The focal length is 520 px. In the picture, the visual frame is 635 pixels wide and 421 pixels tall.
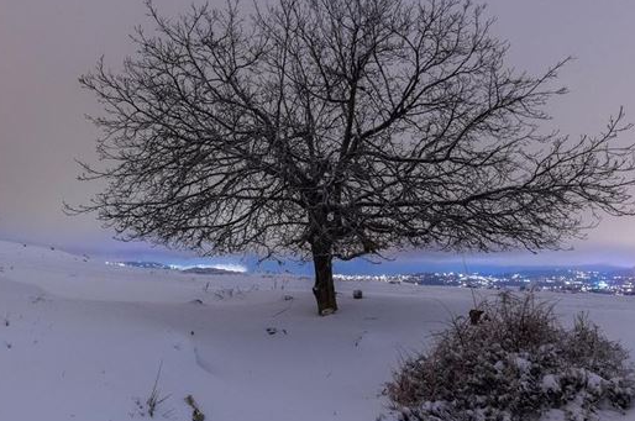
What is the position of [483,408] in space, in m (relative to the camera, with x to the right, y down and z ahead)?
(2.04, 2.45, 6.89)

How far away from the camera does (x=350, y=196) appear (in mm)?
10762

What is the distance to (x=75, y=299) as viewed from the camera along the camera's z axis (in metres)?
11.7

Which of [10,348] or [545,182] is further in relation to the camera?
[545,182]

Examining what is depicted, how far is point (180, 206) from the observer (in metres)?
10.8

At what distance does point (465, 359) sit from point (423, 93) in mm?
6229

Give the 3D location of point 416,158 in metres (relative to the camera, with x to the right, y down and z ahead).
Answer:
(2.10, -1.13, 11.28)

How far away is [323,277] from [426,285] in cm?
736

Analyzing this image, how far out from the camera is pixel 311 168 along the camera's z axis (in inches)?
418

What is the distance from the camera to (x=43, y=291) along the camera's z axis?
1192 centimetres

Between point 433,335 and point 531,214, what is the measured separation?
11.8ft

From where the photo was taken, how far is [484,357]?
23.9 ft

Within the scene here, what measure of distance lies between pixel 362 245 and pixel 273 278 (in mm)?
10396

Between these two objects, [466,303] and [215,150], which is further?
[466,303]

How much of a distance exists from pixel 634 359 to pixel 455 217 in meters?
3.81

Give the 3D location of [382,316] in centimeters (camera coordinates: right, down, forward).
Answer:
(142, 236, 1202)

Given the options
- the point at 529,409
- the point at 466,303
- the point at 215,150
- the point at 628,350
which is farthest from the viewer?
the point at 466,303

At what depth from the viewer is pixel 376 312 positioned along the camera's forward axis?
1237 centimetres

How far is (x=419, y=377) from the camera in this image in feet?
24.9

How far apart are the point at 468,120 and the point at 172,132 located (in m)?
6.35

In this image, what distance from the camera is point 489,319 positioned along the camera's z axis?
8.15 meters

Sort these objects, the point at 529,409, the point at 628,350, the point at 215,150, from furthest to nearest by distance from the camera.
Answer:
the point at 215,150, the point at 628,350, the point at 529,409

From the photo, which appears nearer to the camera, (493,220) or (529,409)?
(529,409)
